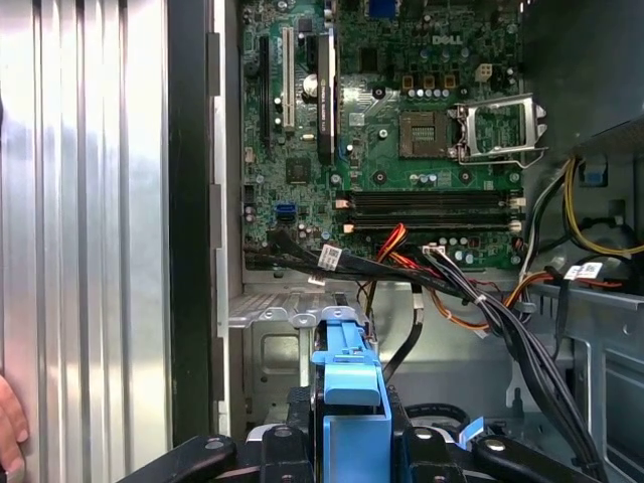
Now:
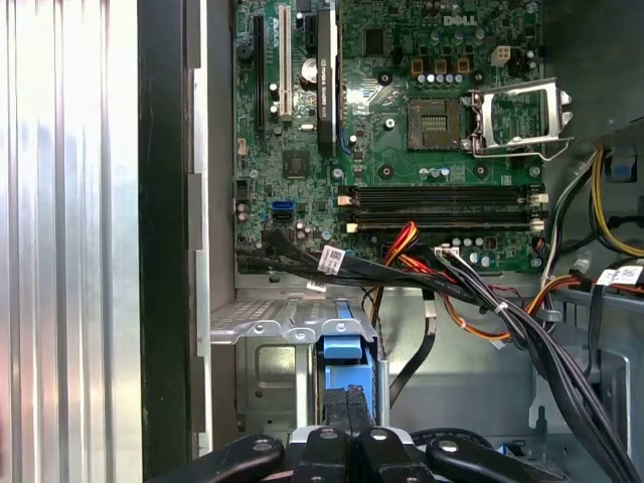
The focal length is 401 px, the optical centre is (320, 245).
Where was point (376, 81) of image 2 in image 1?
[371, 95]
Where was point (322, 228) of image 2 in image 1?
[321, 229]
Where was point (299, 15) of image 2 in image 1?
[301, 35]
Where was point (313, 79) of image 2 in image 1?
[314, 94]
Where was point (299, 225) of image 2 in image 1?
[301, 226]
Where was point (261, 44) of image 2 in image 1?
[266, 61]
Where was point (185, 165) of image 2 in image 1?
[207, 178]
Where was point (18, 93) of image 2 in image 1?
[44, 105]
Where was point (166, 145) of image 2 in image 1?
[192, 161]
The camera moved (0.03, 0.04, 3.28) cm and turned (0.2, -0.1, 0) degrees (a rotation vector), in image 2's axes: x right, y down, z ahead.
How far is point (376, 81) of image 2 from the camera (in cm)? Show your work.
Same point in image 1: (371, 95)
Lens distortion: small
Corrected for the turn = (371, 95) rotated by (-0.2, 0.1, 0) degrees = (372, 97)
Parallax in y = 97 − 81 = 16 px
Pixels from centre = 97 − 245 = -148 px
Depth = (focal length × move down − pixels from centre × move ahead) / parallax = (401 × 0.04 − (-148) × 3.28) / 16 = (16.04 − (-485.44)) / 16 = 501.48 / 16 = 31.3 cm
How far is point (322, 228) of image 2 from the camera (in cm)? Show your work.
Same point in image 1: (321, 229)
Lens distortion: small
Corrected for the turn = (321, 229) rotated by (-0.2, 0.1, 0) degrees = (322, 230)
Parallax in y = 230 − 228 = 2 px, too small to triangulate
Estimated depth ≈ 31.6 cm
